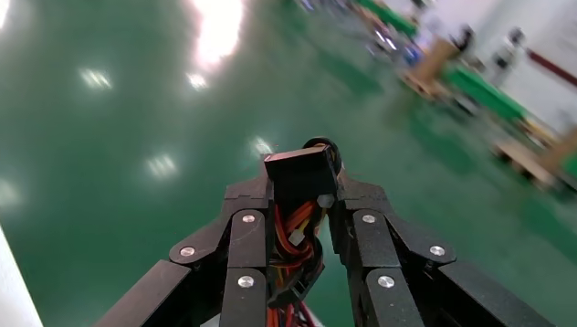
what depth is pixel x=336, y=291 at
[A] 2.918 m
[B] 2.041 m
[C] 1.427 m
[B] 2.041 m

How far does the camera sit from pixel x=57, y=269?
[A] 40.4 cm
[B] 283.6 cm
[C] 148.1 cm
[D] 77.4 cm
[C] 148.1 cm

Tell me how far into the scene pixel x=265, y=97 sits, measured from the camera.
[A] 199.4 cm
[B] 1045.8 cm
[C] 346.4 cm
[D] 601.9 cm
[C] 346.4 cm

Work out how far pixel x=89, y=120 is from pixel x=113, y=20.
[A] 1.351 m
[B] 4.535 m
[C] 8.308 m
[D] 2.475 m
[A] 1.351 m

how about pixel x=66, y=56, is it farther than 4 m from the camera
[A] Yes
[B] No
[B] No

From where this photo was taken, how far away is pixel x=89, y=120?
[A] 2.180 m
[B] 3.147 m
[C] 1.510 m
[A] 2.180 m

